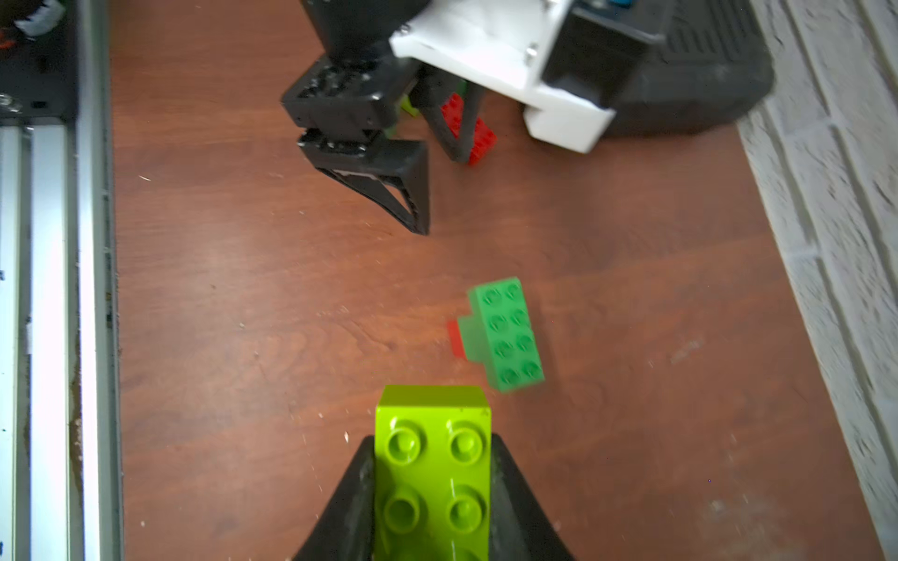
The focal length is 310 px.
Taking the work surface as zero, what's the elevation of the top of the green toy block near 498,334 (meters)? Its top is 0.098 m up.
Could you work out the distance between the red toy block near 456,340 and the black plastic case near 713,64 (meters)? approx 0.369 m
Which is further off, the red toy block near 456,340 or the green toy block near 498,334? Probably the red toy block.
